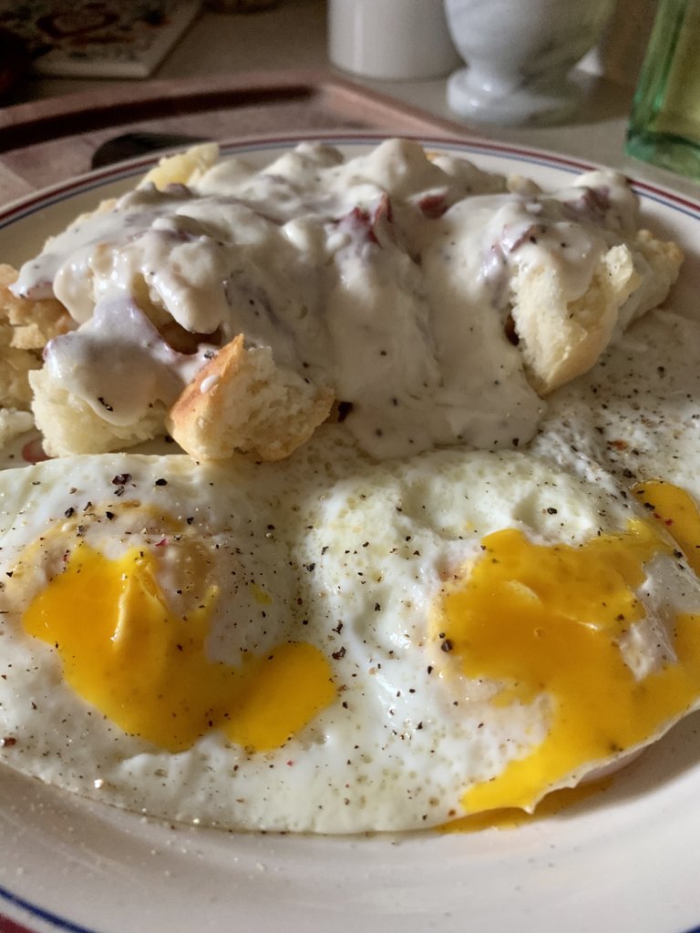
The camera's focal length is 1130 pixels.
* **closer one (the spot at pixel (524, 730), the buttermilk biscuit at (591, 312)):** spot at pixel (524, 730)
* **the runny egg yolk at (168, 659) depth value (cm):** 23
* **viewer distance to the spot at pixel (273, 385) (cm):** 26
